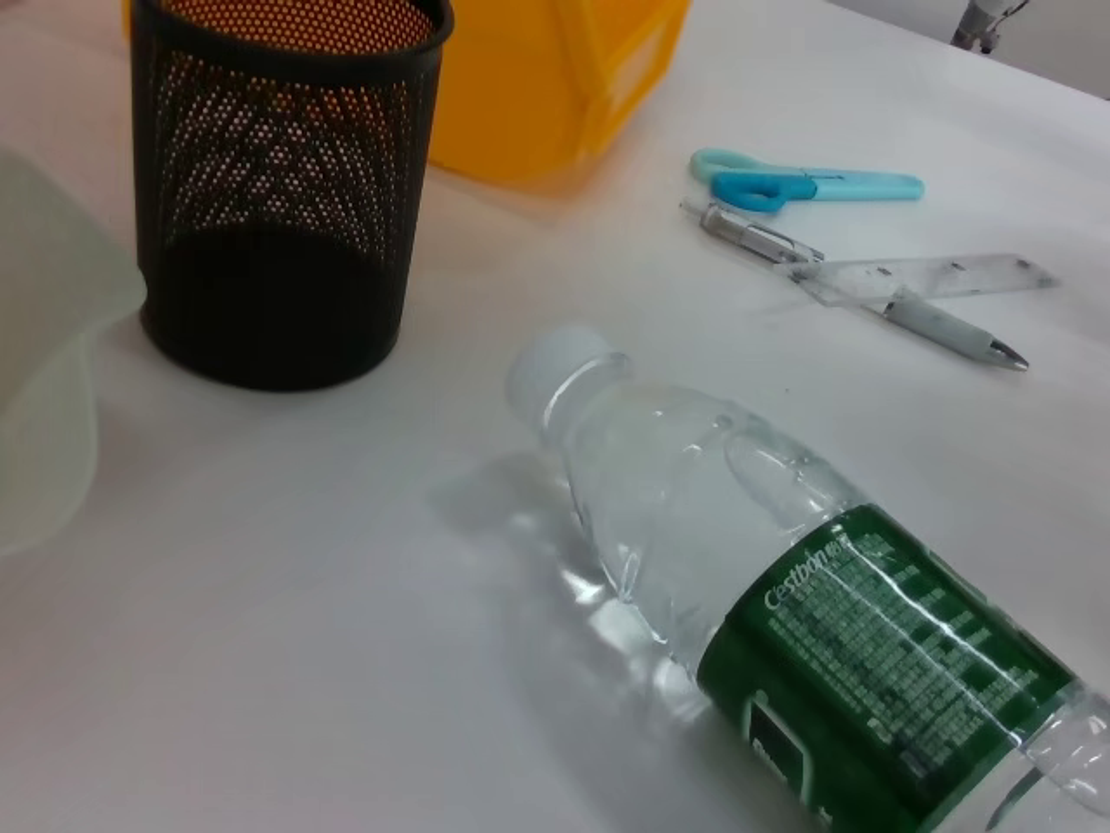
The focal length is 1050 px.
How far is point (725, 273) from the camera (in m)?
0.42
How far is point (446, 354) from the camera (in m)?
0.34
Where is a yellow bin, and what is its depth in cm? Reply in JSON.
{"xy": [545, 78], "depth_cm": 38.5}
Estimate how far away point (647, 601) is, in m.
0.25
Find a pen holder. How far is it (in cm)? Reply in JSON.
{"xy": [283, 111], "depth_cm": 25.2}
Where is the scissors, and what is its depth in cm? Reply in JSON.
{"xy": [746, 183], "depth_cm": 46.8}
